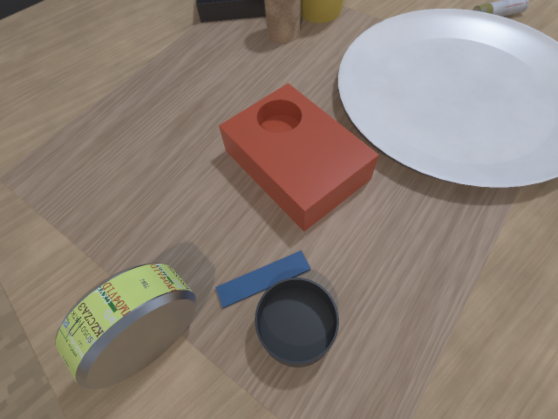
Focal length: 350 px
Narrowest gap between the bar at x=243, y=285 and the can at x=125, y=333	0.024 m
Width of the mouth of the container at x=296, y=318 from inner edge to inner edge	0.057 m
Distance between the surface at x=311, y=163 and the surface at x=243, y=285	0.118 m
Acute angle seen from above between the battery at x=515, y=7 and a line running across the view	14°
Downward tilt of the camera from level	60°
